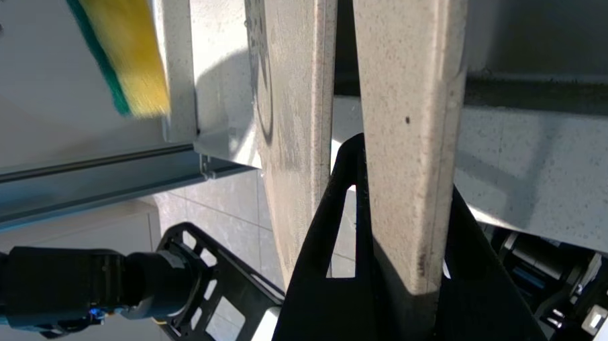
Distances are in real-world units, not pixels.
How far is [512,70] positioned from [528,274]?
647 mm

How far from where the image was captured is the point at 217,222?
2167 mm

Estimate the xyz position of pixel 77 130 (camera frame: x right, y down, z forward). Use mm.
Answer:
(-296, -52, 585)

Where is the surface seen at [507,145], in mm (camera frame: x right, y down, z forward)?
(161, -20, 330)

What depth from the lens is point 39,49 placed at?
1.799 feet

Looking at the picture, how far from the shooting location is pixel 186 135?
2.215 feet

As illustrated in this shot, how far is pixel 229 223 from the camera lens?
6.872 feet

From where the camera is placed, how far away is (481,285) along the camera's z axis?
0.264 ft

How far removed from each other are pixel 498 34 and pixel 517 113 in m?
0.228

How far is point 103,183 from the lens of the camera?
60.6 centimetres

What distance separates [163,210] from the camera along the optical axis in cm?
248.2

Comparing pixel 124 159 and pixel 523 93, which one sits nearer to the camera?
pixel 523 93

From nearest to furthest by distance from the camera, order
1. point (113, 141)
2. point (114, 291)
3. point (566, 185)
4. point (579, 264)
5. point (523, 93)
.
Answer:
1. point (566, 185)
2. point (523, 93)
3. point (114, 291)
4. point (113, 141)
5. point (579, 264)

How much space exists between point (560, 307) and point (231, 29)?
0.939 meters

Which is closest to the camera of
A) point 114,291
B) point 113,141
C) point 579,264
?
point 114,291

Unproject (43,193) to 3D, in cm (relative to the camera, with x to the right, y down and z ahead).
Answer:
(-32.6, 2.8, 56.5)

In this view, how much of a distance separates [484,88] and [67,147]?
0.519 meters

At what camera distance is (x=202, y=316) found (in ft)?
2.021

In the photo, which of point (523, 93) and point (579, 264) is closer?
point (523, 93)

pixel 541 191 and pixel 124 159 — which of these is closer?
pixel 541 191

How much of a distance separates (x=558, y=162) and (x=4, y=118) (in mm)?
592

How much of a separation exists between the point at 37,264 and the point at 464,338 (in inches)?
18.54

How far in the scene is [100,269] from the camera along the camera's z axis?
492mm
